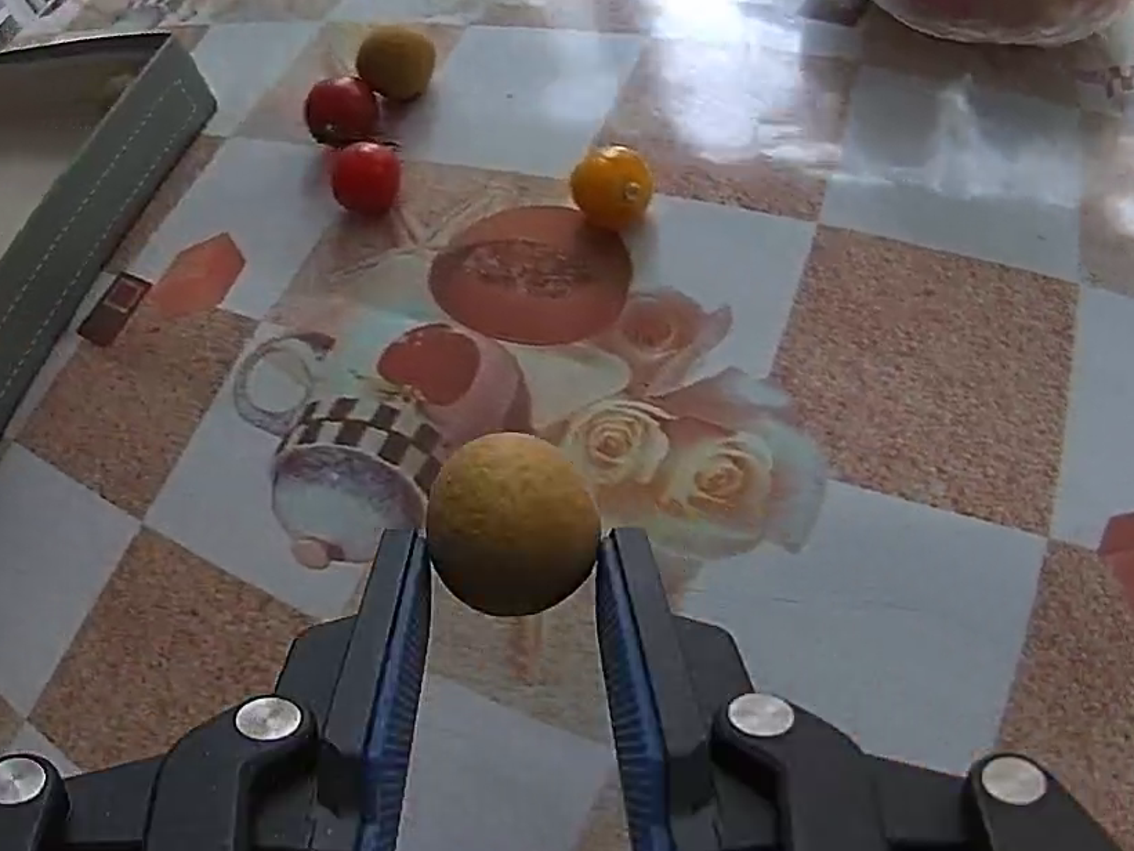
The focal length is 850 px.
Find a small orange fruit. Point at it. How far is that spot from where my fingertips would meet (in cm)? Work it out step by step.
Where the fingertips would meet: pixel (514, 578), depth ≈ 12.9 cm
Small orange fruit: pixel (611, 184), depth ≈ 19.7 cm
Forward = object depth − fingertip depth = 19.7 − 12.9 = 6.8 cm
Right of the fingertips ≈ 2.3 cm
Down from the fingertips ≈ -7.4 cm
Distance = √(forward² + right² + down²) = √(6.8² + 2.3² + (-7.4)²) = 10.3 cm
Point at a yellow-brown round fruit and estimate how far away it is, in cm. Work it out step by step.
Position in the image: (514, 524)
Edges: (477, 439), (545, 609)
Size in pixels = √((545 − 477)² + (609 − 439)²) = 183 px
Physical size ≈ 2.6 cm
Depth = focal length × physical size / size in pixels = 850 × 2.6 / 183 = 12.1 cm
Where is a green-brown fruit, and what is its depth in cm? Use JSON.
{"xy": [394, 61], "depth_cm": 24.8}
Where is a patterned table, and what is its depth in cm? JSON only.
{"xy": [944, 368], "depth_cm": 16.4}
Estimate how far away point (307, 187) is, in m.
0.25
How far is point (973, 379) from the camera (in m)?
0.16
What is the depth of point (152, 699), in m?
0.17
